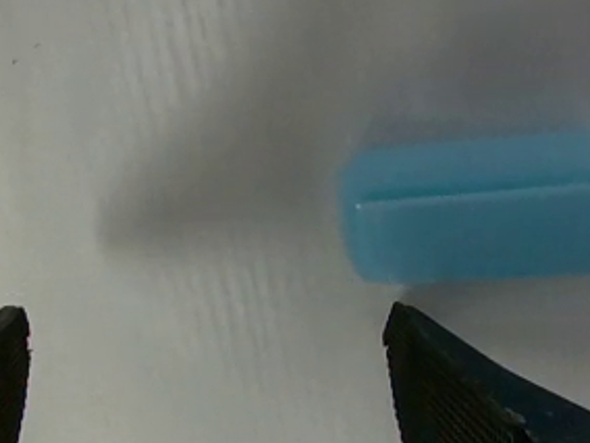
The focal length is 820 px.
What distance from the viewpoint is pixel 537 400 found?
103 mm

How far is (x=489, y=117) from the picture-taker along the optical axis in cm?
13.7

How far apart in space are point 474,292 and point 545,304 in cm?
1.2

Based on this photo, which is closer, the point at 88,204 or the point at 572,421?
the point at 572,421

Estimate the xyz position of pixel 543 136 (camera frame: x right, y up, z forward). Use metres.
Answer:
(0.040, 0.014, 0.135)

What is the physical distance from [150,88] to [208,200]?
0.024 metres

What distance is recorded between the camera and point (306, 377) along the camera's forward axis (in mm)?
168

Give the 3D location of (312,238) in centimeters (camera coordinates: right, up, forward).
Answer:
(0.3, -0.3, 15.4)

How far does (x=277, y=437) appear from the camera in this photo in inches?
6.95

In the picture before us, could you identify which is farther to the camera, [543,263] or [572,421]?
[543,263]

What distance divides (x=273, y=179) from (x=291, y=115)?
0.013m

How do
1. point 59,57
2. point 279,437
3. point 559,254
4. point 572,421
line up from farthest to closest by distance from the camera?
point 279,437
point 59,57
point 559,254
point 572,421

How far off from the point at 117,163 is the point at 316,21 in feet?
0.158

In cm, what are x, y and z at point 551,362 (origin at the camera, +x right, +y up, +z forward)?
(4.7, -2.6, 15.4)

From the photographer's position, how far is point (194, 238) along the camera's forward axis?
15.9cm

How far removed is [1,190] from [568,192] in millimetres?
109

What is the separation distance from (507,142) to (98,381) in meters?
0.103

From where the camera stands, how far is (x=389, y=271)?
136 mm

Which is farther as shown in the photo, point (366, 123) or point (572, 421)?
point (366, 123)

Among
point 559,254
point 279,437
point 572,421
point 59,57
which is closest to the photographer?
point 572,421

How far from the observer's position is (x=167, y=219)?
0.159m

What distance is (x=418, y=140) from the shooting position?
5.54 inches

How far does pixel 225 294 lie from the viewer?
164 mm
